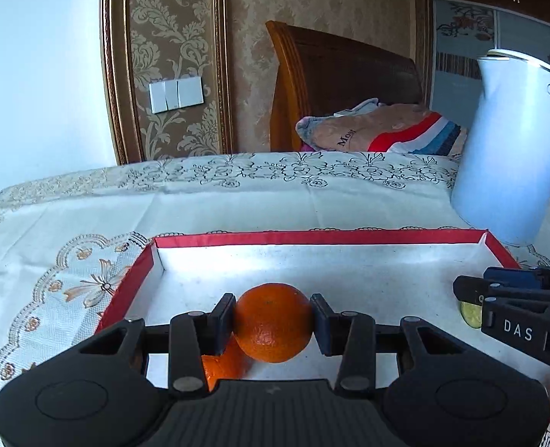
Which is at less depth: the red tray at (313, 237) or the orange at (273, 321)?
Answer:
the orange
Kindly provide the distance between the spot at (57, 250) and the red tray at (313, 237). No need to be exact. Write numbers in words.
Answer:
eleven inches
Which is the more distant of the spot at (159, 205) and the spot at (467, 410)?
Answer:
the spot at (159, 205)
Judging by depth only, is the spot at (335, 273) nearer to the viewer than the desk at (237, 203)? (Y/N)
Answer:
Y
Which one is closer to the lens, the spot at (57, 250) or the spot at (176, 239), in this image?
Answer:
the spot at (176, 239)
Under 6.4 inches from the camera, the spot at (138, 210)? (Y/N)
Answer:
N
